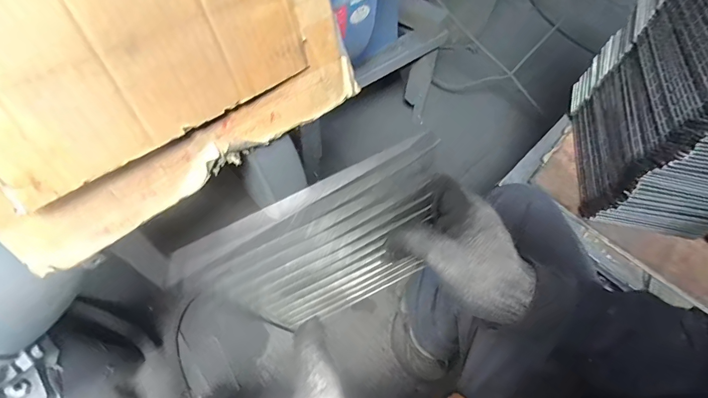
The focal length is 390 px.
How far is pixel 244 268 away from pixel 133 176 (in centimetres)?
15.8

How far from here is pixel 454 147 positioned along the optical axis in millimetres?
1575

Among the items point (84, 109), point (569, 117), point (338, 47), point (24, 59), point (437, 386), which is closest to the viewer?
point (24, 59)

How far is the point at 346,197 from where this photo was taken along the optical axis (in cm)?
26.5

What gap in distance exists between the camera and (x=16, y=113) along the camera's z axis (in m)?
0.272

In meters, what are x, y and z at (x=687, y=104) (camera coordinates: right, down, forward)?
(0.406, -0.115, 0.472)

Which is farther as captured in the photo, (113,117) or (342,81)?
(342,81)

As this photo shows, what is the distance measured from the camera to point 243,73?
368mm

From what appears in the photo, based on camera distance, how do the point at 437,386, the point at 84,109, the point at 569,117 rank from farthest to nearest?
the point at 437,386
the point at 569,117
the point at 84,109

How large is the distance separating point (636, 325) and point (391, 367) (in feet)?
2.343

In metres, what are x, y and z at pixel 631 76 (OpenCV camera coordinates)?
(0.418, -0.185, 0.583)

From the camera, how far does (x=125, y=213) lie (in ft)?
1.186

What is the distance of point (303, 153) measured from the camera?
113.8cm

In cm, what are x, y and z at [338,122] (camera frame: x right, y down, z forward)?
(-4.7, -23.7, 120.1)

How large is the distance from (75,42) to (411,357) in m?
0.842

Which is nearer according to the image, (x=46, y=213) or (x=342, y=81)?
(x=46, y=213)

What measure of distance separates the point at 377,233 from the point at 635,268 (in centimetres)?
53.6

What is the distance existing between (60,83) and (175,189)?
0.419 ft

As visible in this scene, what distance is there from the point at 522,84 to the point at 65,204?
48.21 inches

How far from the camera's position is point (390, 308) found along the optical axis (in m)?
1.040

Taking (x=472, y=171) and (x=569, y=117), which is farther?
(x=472, y=171)

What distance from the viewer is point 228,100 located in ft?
1.198

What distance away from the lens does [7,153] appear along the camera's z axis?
10.90 inches
